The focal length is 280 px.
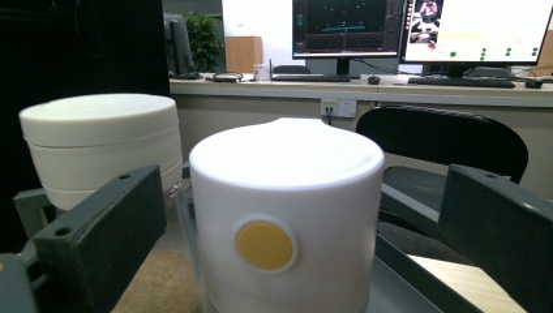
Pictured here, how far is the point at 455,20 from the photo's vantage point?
1.407 meters

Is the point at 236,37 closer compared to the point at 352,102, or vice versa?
the point at 352,102

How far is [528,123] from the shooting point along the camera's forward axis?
1.233 meters

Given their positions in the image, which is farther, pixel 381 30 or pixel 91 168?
pixel 381 30

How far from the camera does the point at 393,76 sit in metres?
1.656

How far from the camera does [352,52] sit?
1.669 metres

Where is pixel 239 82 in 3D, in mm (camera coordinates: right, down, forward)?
(-203, -406, 1564)

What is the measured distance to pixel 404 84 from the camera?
145.0cm

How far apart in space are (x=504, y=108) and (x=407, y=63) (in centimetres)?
52.0

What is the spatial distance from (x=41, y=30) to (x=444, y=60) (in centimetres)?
189.0

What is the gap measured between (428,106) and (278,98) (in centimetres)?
73.2

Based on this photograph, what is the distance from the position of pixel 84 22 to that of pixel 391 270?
153.4cm

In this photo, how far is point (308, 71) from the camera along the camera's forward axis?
74.73 inches

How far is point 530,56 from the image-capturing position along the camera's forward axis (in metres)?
1.340

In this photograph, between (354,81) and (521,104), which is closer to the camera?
(521,104)

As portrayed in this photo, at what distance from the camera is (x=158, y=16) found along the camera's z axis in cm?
122.2

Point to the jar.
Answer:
(287, 222)

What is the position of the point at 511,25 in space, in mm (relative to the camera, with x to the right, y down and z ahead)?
(1109, -617, 1328)
